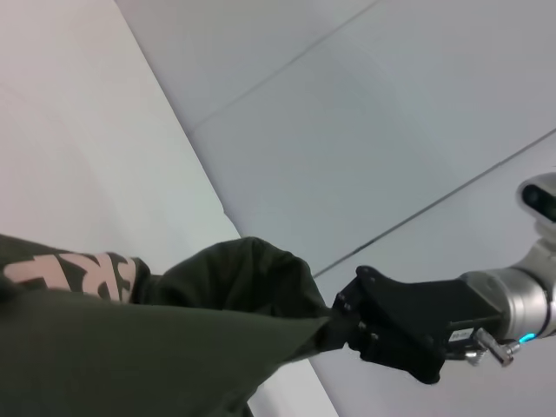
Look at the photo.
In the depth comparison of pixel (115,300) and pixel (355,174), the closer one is pixel (115,300).
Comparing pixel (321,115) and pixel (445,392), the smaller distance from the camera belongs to pixel (445,392).
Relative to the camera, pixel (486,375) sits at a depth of 81.3 cm.
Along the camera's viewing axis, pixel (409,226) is 88.3 cm out.
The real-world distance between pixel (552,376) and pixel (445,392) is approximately 15.5 cm.
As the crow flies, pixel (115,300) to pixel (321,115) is 68.1 cm.
